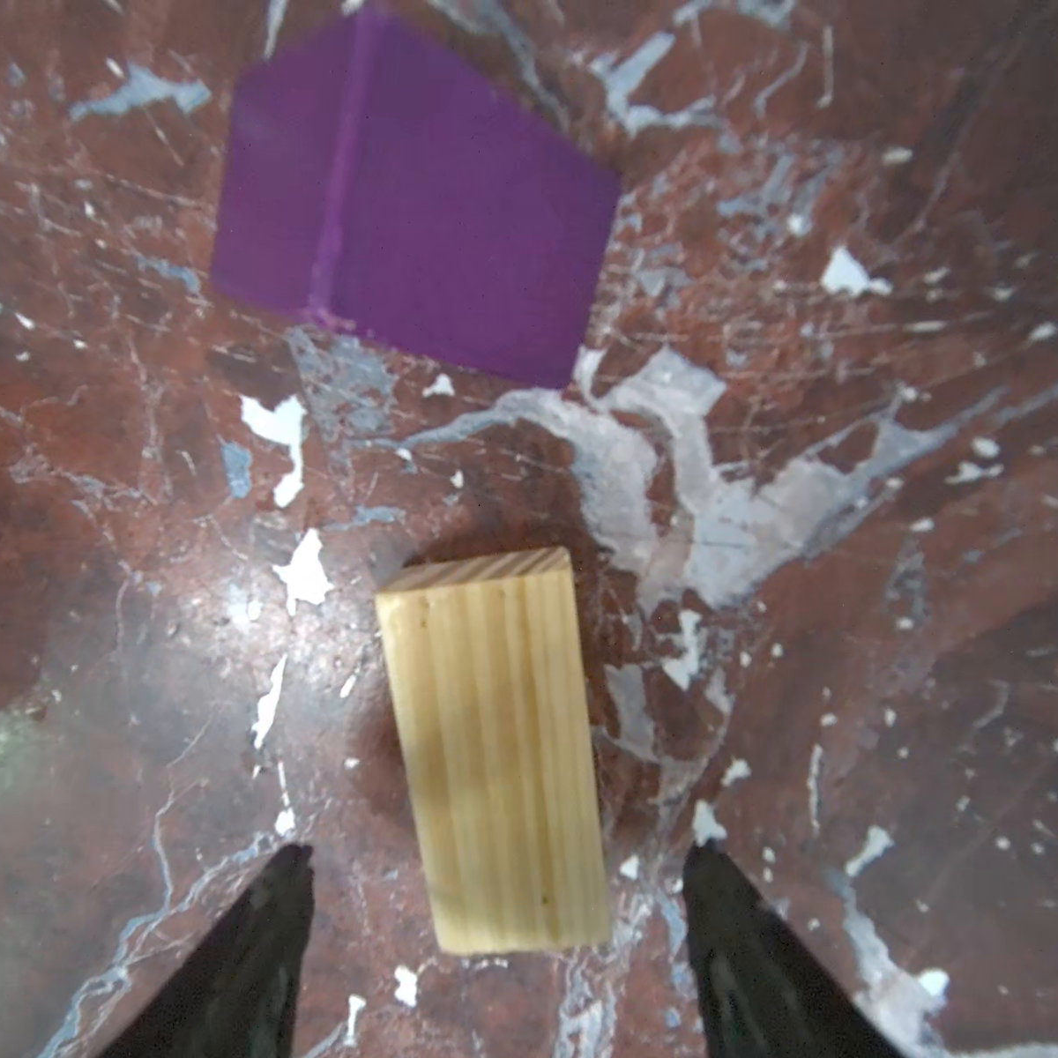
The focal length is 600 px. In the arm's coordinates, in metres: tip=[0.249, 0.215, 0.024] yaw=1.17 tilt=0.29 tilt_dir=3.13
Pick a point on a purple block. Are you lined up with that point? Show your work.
Purple block: at (416, 218)
Where the gripper would land: (485, 865)
Offset right in the image: about -0.006 m
Offset up in the image: about 0.088 m
Image right, in the arm's axes = (cos(yaw), sin(yaw)) = (cos(1.17), sin(1.17)) = (0.390, 0.921)
Image up, in the arm's axes = (-sin(yaw), cos(yaw)) = (-0.921, 0.390)
Move = offset right * image right + offset up * image up = -0.006 * (0.390, 0.921) + 0.088 * (-0.921, 0.390) = (-0.083, 0.029) m
Goal = tip + move = (0.249, 0.215) + (-0.083, 0.029) = (0.166, 0.244) m
Distance to move = sqrt((-0.083)^2 + 0.029^2) = 0.088 m
Lined up (within 0.02 m)? 0.088 >= 0.02, so no
